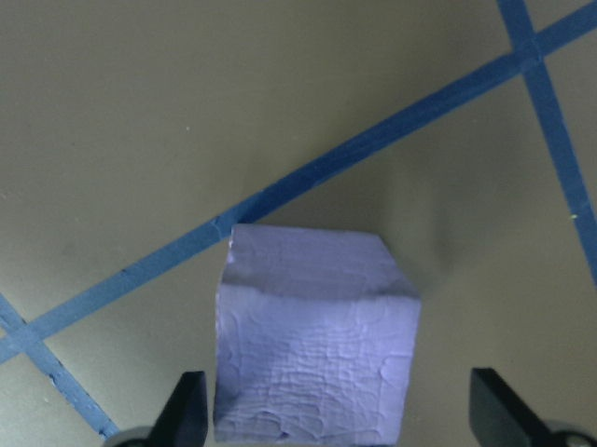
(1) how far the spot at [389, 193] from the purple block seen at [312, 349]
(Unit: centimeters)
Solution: Around 8.0 centimetres.
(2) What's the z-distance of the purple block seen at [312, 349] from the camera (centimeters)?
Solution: Around 12.9 centimetres.
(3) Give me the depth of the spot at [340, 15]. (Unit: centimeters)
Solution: Around 16.0 centimetres.
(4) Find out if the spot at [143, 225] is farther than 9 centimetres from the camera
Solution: Yes.
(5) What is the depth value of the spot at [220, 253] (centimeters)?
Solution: Around 18.3 centimetres.
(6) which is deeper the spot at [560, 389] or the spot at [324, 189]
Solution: The spot at [560, 389].
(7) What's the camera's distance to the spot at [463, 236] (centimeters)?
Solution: Around 19.0 centimetres.
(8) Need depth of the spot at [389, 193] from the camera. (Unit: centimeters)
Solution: Around 18.1 centimetres.
